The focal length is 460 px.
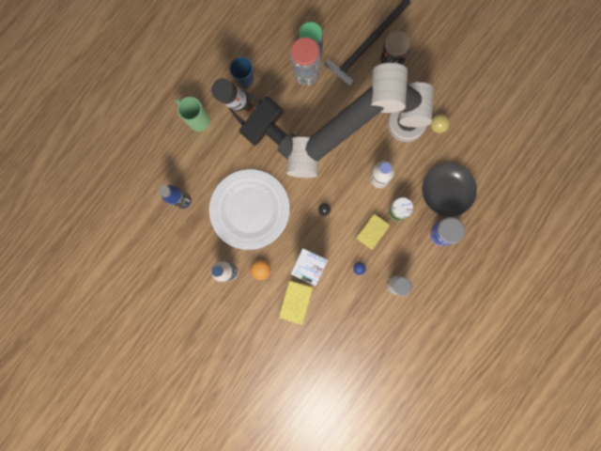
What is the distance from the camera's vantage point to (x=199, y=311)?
1.401 meters

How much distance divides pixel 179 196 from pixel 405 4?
0.924 meters

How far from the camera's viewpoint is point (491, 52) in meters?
1.431

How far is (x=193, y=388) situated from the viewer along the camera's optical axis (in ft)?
4.521

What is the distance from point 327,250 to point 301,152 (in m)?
0.322

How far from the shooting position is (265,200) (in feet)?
4.662

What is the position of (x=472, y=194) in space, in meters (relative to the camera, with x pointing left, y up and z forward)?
(-0.517, 0.094, 1.368)

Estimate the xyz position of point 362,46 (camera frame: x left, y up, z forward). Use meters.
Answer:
(-0.193, 0.562, 1.432)

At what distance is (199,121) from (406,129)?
2.052 ft

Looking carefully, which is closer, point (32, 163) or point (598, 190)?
point (598, 190)

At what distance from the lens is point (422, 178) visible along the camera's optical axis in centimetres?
140.3

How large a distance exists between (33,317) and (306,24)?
123.6 cm

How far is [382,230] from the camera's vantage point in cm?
135.7

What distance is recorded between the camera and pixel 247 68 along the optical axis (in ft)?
4.698

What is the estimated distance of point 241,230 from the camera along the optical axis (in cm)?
141.6
